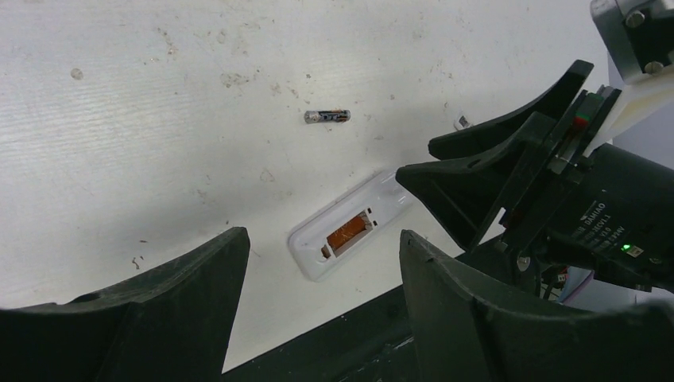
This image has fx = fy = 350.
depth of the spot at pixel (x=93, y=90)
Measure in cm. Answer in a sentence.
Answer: The range from the camera to the spot at pixel (x=93, y=90) is 22.4 centimeters.
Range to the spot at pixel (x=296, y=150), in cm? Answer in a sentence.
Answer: Relative to the camera, the spot at pixel (x=296, y=150) sits at a depth of 29.9 centimeters.
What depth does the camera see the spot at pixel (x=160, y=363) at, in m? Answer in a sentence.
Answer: In camera coordinates, the spot at pixel (x=160, y=363) has a depth of 0.075 meters.
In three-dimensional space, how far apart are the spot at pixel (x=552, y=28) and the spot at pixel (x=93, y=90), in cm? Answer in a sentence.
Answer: Measured in 3D, the distance from the spot at pixel (x=552, y=28) to the spot at pixel (x=93, y=90) is 56.9 centimeters.
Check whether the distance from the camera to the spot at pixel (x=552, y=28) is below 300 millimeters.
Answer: No
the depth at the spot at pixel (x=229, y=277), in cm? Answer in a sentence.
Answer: The distance between the lens and the spot at pixel (x=229, y=277) is 12.2 centimeters.
